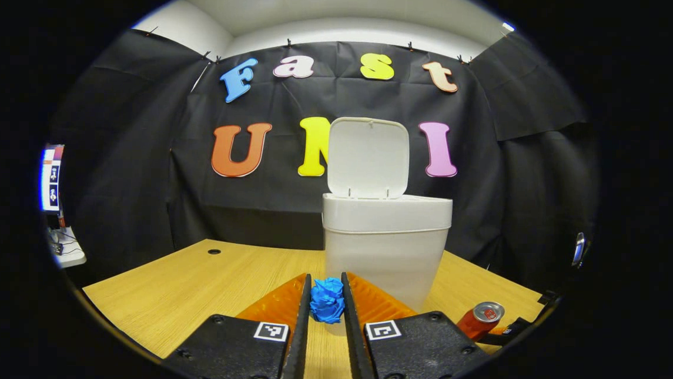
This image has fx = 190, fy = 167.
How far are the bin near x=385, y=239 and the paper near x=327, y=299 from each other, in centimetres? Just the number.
12.1

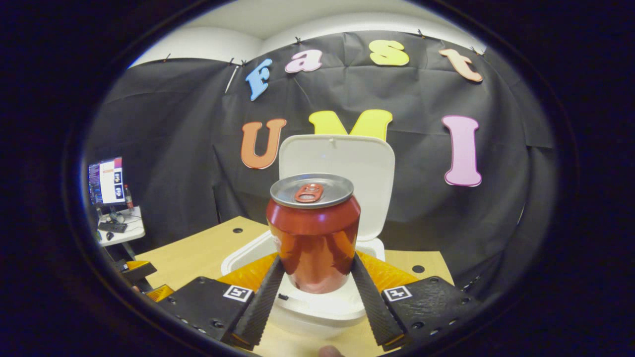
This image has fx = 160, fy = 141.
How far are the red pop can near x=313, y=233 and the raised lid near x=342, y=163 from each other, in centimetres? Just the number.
18.3

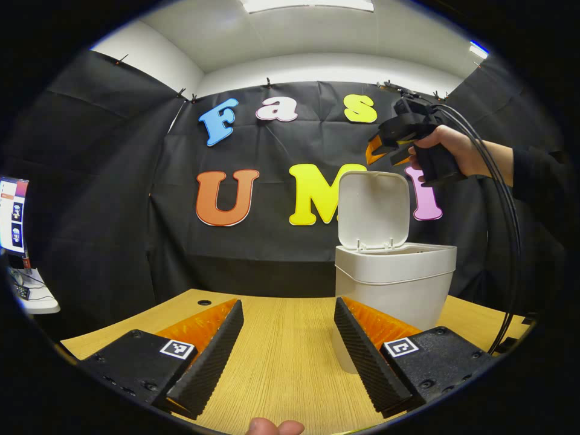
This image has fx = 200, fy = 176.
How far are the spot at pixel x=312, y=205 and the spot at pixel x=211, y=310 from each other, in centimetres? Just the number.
69.6

